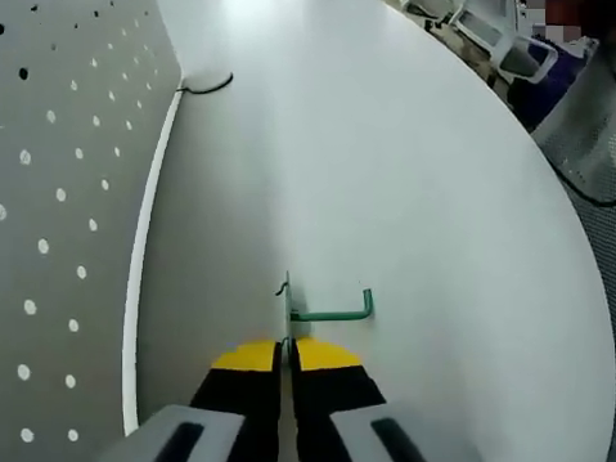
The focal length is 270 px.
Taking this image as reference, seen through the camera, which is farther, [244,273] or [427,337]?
[244,273]

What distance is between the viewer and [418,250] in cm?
15.0

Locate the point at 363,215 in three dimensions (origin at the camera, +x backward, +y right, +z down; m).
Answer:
(-0.162, 0.033, -0.009)

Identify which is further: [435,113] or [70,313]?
[435,113]

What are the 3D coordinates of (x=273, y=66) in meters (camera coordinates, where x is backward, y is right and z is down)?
(-0.253, -0.034, -0.177)

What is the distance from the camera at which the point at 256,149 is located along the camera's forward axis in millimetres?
191

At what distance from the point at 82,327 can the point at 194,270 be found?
0.074 m

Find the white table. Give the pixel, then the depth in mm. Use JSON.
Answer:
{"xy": [407, 183], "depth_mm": 173}

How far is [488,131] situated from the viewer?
0.200 m

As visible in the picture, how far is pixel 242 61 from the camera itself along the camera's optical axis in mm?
265

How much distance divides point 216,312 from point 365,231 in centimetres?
9.5

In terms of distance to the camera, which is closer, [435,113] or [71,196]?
[71,196]

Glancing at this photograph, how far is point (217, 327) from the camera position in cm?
13.1

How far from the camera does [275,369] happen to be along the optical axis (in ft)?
0.269

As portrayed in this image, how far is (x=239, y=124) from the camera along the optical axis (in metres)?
0.206

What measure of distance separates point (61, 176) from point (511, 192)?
28.2 centimetres

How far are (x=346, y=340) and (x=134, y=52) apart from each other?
0.771 feet

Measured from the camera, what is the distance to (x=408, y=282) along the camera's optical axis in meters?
0.141
